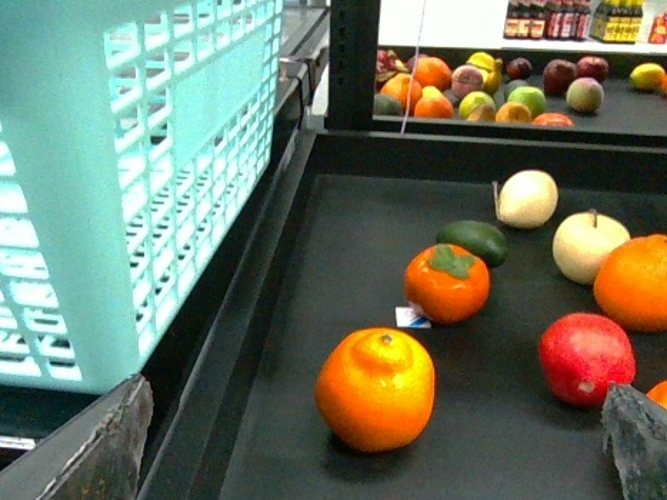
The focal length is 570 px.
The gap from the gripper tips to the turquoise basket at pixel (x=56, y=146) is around 156 millimeters.
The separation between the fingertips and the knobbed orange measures 328 millimeters.
